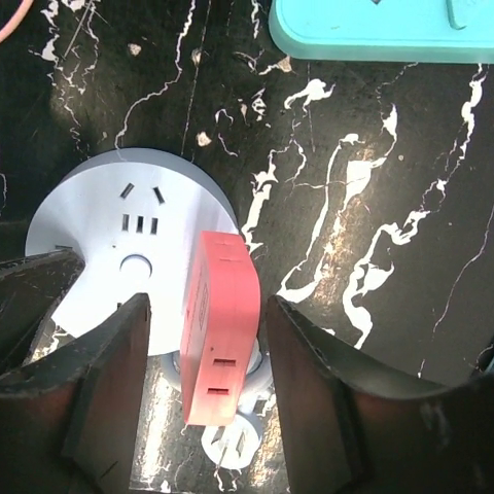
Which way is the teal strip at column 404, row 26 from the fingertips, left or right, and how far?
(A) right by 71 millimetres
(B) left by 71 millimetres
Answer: (A)
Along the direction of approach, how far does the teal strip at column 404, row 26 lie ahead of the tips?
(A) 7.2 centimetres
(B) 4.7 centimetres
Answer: (A)
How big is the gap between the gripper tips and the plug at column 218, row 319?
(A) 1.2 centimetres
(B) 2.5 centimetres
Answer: (B)
